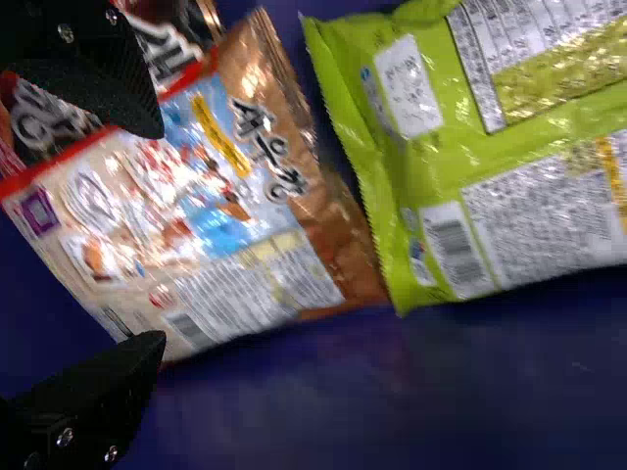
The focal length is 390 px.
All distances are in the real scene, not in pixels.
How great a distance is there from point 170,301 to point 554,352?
20.3 centimetres

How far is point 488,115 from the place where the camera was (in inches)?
6.24

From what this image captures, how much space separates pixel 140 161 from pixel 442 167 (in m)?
0.15

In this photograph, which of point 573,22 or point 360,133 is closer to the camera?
point 573,22

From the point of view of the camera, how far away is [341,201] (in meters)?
0.21

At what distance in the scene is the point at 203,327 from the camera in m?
0.24

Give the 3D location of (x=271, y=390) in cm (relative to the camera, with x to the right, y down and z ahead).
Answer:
(-2.5, 8.6, 21.0)

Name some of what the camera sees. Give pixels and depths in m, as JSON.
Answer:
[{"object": "seemingly brown bag", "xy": [211, 221], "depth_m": 0.208}]

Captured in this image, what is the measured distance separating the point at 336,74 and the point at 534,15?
0.09 meters

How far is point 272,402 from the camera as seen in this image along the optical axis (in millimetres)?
199

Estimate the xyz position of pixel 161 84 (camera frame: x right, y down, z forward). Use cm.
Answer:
(-8.8, -8.4, 21.6)

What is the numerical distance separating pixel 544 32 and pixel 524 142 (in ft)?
0.13

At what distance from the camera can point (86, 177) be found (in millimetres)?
208

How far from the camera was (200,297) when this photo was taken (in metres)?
0.23

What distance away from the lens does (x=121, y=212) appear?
0.695ft

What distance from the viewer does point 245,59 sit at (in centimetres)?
17.9

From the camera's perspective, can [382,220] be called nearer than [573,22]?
No
